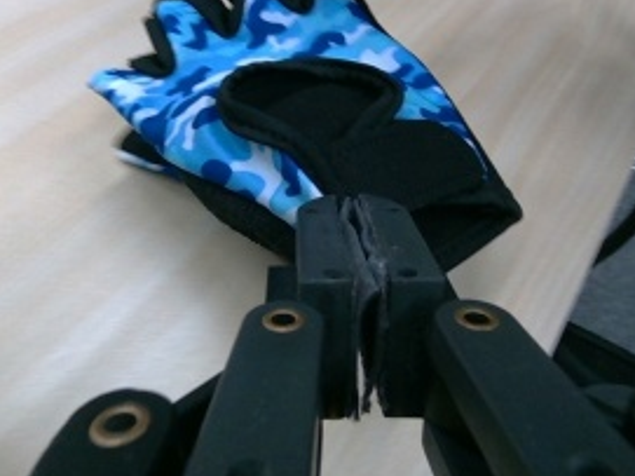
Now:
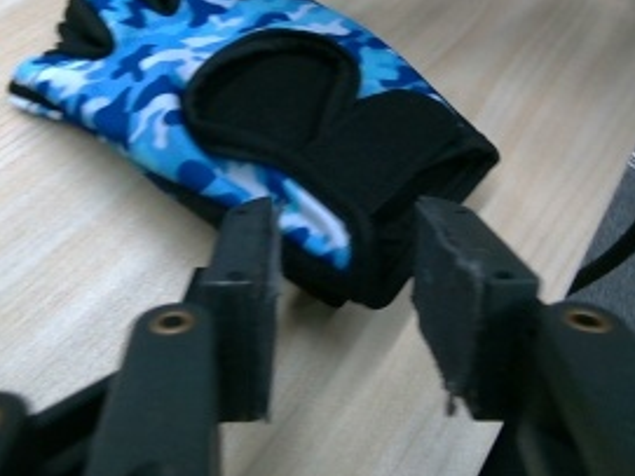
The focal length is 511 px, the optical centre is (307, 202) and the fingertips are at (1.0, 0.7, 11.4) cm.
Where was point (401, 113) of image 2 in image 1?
[432, 145]
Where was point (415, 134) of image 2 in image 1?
[439, 169]
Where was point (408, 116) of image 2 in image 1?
[438, 149]
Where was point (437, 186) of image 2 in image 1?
[450, 233]
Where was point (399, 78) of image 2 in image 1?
[440, 114]
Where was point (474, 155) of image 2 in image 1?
[493, 211]
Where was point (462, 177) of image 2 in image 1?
[479, 229]
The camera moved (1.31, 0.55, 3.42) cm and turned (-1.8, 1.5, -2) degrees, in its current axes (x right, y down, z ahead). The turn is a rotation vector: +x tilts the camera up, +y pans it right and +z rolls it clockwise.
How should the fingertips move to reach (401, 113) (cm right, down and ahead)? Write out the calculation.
Match in image 1: (432, 145)
Lens distortion: small
Corrected for the turn = (432, 145) rotated by (1.8, -1.5, 2) degrees = (421, 133)
Shift in x = 421 − 401 = 20 px
Pixels from centre = 421 − 307 = 114 px
Depth = (focal length × move right − pixels from centre × move ahead) / shift = (511 × 1.31 − 114 × 3.42) / 20 = (669.41 − 389.88) / 20 = 279.53 / 20 = 14.0 cm
Right of the camera = (x − centre x) × depth / focal length = (401 − 307) × 14.0 / 511 = 2.6 cm
Down from the camera = (y − centre y) × depth / focal length = (113 − 202) × 14.0 / 511 = -2.4 cm
Offset = (right, down, depth) − fingertips = (2.6, -2.4, 14.0) − (1.0, 0.7, 11.4) = (1.6, -3.1, 2.6) cm
Between the fingers? no
